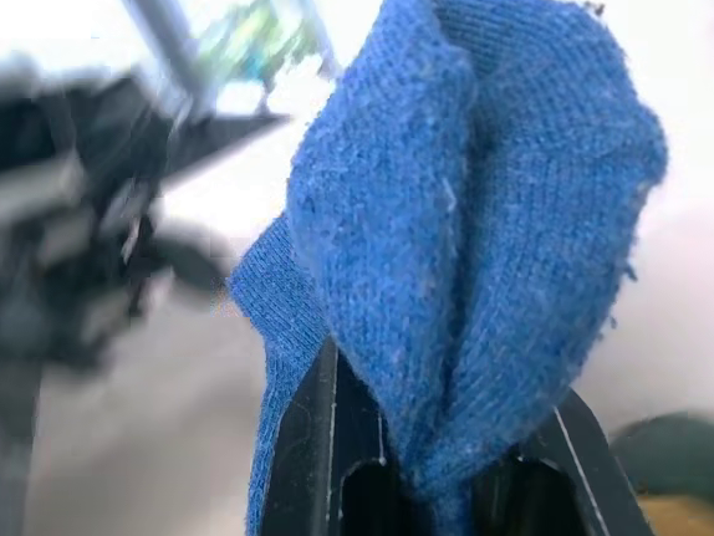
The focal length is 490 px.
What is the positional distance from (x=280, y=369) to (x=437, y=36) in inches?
2.99

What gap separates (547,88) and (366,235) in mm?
30

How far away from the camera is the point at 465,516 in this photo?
61 mm

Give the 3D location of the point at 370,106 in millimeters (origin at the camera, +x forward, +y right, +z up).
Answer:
(64, 2, 21)

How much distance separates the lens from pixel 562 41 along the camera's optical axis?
0.06m

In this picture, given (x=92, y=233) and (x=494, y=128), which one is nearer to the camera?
(x=494, y=128)

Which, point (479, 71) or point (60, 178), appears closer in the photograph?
point (479, 71)

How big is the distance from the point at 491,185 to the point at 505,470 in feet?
0.12

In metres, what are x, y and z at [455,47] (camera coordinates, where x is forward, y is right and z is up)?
(0.061, 0.013, 0.028)

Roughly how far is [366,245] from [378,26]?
34mm

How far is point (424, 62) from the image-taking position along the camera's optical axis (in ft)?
0.20

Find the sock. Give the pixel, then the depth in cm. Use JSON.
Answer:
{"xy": [469, 244], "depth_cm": 6.1}

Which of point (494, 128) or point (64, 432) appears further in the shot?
point (64, 432)

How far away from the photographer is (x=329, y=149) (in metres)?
0.07

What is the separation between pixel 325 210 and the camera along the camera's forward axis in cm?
6.6

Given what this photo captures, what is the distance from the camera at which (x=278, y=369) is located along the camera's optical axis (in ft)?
0.36

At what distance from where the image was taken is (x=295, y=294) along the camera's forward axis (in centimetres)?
10.6

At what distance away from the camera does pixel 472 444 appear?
5.8 cm
